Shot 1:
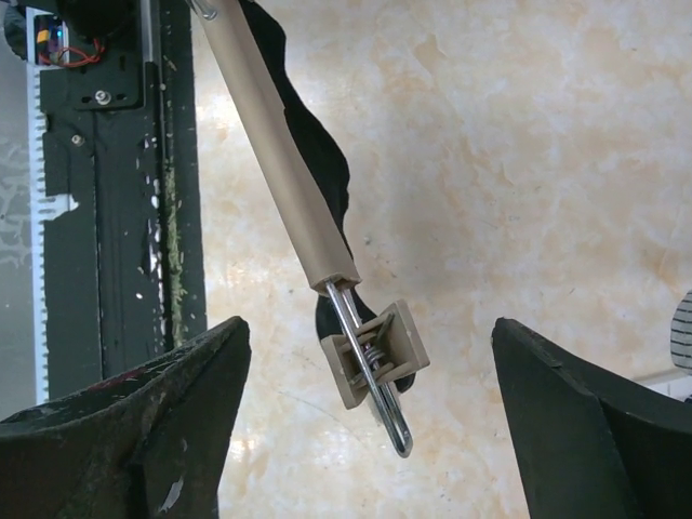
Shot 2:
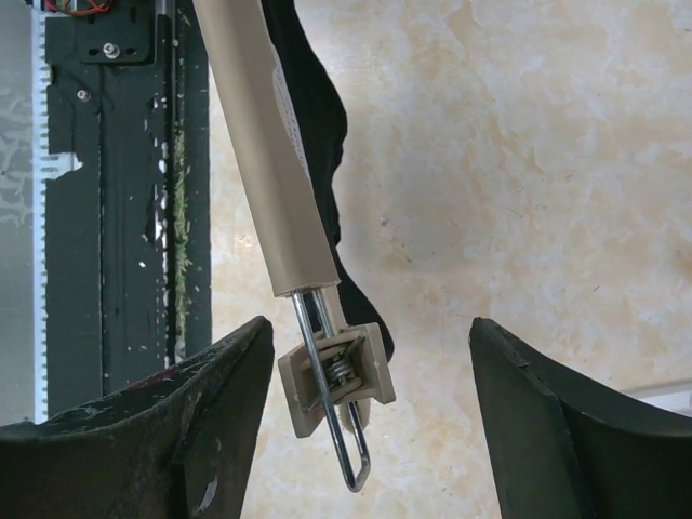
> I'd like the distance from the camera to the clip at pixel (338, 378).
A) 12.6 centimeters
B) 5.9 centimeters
A
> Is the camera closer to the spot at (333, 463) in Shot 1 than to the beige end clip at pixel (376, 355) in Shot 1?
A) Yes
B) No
B
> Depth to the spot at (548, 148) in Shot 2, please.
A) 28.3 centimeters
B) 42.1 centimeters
B
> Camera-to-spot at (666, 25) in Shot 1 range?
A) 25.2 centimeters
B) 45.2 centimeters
B
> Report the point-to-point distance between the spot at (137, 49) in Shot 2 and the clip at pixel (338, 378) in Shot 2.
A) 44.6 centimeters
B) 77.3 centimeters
A
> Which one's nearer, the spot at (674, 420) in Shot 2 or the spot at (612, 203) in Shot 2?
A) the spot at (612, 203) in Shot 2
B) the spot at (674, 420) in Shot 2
B
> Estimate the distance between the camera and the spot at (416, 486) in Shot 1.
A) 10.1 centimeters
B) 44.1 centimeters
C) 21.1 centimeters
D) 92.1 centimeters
B
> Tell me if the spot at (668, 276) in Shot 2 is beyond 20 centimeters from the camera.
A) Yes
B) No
A
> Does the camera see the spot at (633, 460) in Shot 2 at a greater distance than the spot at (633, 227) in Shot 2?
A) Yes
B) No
B
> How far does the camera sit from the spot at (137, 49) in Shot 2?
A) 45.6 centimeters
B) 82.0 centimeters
A
